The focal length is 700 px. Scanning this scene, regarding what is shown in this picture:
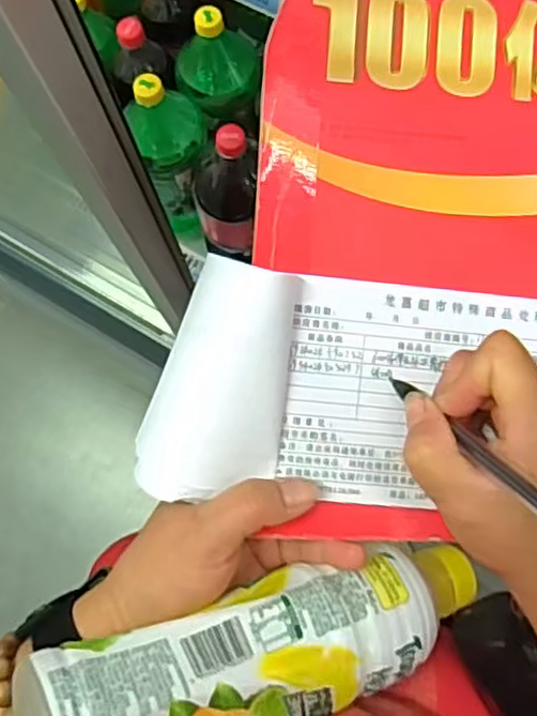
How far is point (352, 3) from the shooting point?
0.308 metres

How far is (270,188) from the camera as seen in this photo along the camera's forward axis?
31.3 cm

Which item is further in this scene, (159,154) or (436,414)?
(159,154)

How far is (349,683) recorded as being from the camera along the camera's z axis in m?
0.314

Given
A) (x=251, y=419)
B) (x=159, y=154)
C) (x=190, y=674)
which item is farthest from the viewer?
(x=159, y=154)

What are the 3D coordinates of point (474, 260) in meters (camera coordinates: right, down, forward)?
(0.097, -0.047, 0.329)

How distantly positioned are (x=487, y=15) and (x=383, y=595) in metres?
0.272

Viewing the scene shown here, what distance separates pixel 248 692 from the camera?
0.958ft

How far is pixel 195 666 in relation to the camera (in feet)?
0.947

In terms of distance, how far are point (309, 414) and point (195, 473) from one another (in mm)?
57

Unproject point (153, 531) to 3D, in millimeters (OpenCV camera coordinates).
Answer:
(-51, 75, 326)

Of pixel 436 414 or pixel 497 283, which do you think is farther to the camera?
pixel 497 283

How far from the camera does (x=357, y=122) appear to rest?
0.315m

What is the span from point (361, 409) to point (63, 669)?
0.157 meters

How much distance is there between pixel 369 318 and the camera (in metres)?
0.324

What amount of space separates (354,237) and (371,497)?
0.119m

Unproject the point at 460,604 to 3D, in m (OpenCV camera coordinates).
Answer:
(0.093, 0.117, 0.364)

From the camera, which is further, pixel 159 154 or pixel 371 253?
pixel 159 154

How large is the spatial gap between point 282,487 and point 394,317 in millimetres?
91

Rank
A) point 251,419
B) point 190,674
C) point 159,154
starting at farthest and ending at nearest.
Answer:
point 159,154
point 251,419
point 190,674

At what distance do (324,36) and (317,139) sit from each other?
0.048 meters

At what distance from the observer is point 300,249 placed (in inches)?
12.57

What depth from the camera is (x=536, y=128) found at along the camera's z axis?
1.079ft
